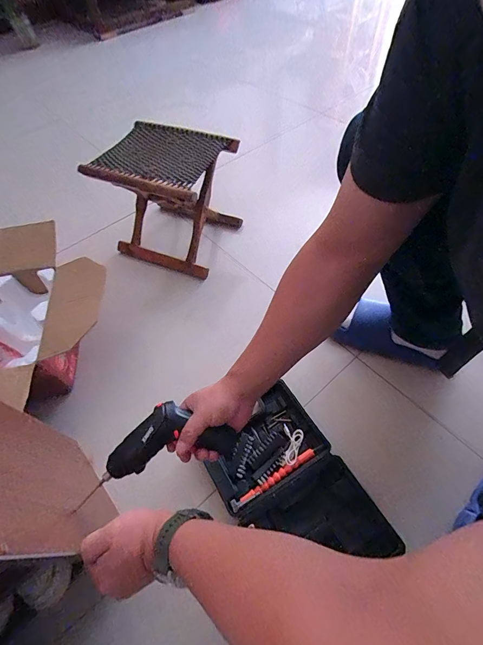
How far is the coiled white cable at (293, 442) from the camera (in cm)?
60.1
